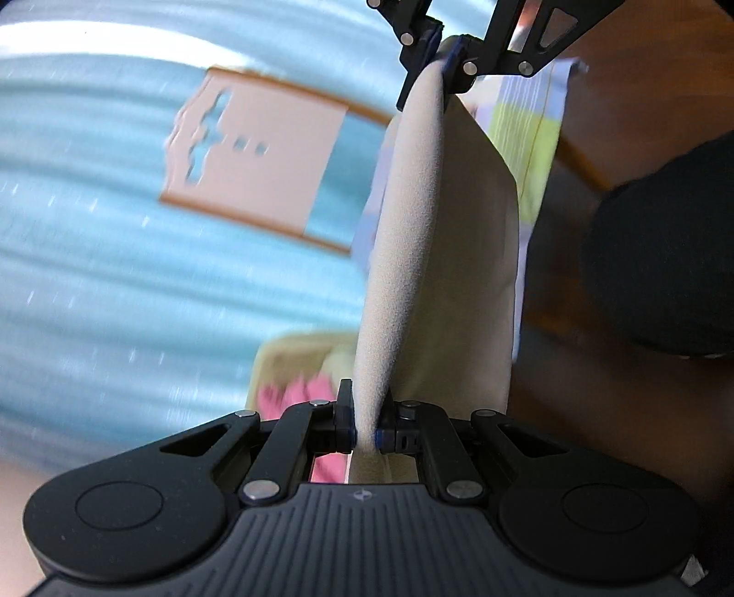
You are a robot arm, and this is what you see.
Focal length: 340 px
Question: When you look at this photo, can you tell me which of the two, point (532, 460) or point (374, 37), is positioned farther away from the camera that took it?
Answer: Point (374, 37).

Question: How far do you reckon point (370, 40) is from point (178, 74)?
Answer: About 50.0 centimeters.

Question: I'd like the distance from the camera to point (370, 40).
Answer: About 67.7 centimeters.

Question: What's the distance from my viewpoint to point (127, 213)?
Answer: About 71.2 centimeters.

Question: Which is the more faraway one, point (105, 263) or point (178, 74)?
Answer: Point (105, 263).

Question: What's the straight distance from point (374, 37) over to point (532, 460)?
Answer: About 96.6 centimeters.

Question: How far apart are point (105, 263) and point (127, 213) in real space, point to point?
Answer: About 15.3 centimeters.

